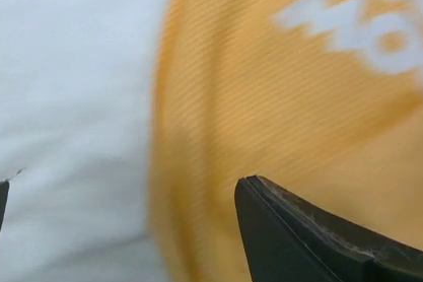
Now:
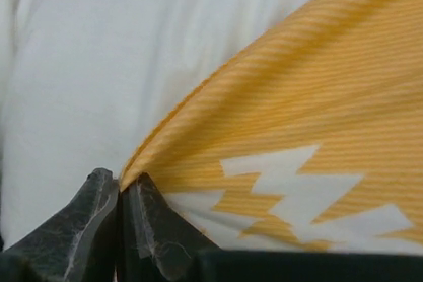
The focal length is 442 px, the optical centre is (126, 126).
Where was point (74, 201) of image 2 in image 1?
on the gripper
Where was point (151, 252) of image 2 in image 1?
on the gripper
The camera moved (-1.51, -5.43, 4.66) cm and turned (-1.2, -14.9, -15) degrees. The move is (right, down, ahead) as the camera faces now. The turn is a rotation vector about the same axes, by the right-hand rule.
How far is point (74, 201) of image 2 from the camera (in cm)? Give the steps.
Match in image 1: it moves with the camera, so can't triangulate
Estimated depth ≈ 11.1 cm
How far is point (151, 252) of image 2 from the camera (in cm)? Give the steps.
Match in image 1: it moves with the camera, so can't triangulate
Estimated depth ≈ 7.9 cm
